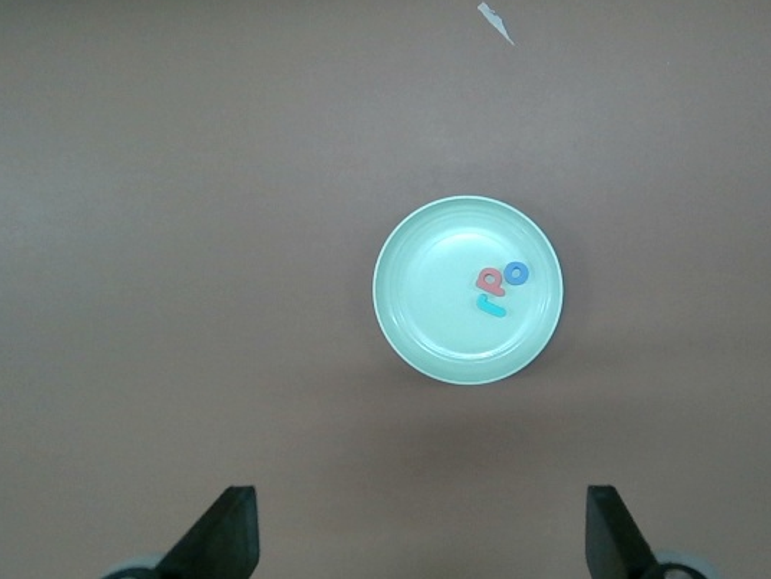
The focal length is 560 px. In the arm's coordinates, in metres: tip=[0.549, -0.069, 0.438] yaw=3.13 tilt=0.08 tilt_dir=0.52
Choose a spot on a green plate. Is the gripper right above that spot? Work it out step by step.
Green plate: pixel (469, 281)
Going straight down, the gripper lands at: (478, 292)
Gap right in the image: about -0.009 m
Gap up in the image: about 0.012 m
Image right, in the arm's axes = (cos(yaw), sin(yaw)) = (cos(3.13), sin(3.13)) = (-1.000, 0.012)
Image up, in the arm's axes = (-sin(yaw), cos(yaw)) = (-0.012, -1.000)
Move = gap right * image right + gap up * image up = -0.009 * (-1.000, 0.012) + 0.012 * (-0.012, -1.000) = (0.009, -0.012) m
New position = tip + move = (0.549, -0.069) + (0.009, -0.012) = (0.558, -0.081) m
Length of the move = sqrt(0.009^2 + (-0.012)^2) = 0.015 m
Lined up (within 0.02 m)? 0.015 < 0.02, so yes
